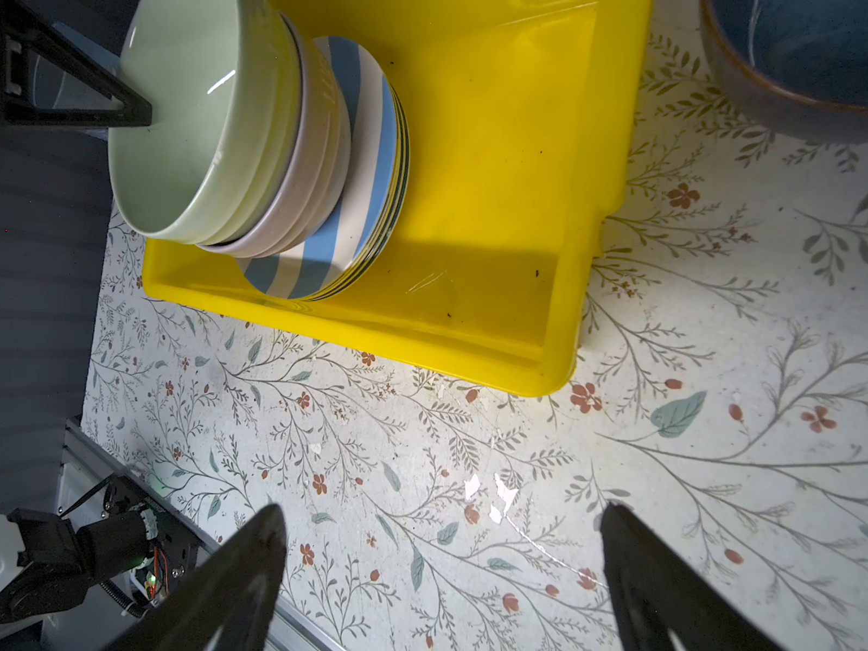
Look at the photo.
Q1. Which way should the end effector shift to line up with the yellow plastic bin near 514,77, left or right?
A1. right

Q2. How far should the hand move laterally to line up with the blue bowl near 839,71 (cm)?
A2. 19.8 cm right

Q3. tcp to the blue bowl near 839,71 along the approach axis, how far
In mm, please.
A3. around 149 mm

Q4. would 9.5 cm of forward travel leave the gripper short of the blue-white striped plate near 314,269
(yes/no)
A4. yes

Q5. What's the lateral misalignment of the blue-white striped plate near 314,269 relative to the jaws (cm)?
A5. 10.1 cm left

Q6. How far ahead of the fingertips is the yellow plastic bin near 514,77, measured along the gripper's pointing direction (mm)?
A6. around 248 mm

